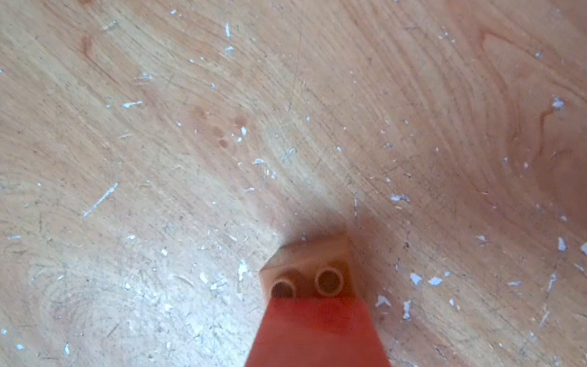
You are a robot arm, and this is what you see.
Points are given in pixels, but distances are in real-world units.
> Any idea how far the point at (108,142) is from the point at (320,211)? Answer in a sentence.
distance from the point at (108,142) to the point at (320,211) is roughly 10.1 centimetres
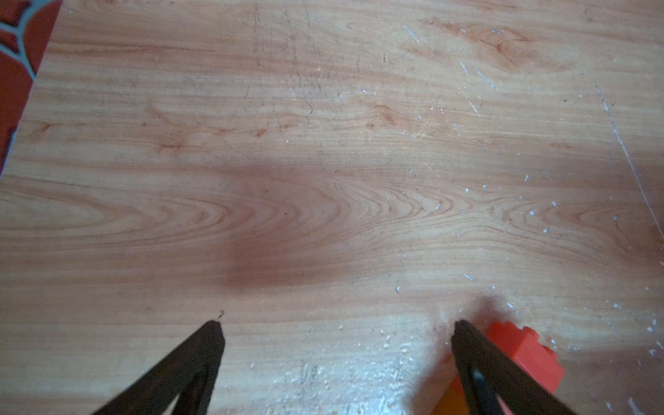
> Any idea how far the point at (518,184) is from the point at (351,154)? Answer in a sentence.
distance from the point at (518,184) to the point at (351,154) is roughly 15.9 centimetres
